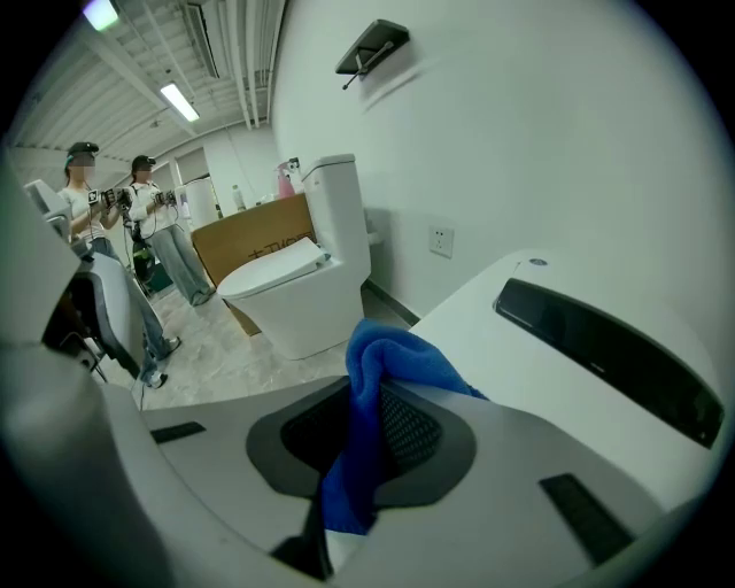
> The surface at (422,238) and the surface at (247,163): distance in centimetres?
455.5
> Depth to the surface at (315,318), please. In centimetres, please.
67.2
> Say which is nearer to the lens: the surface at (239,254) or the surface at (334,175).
surface at (334,175)
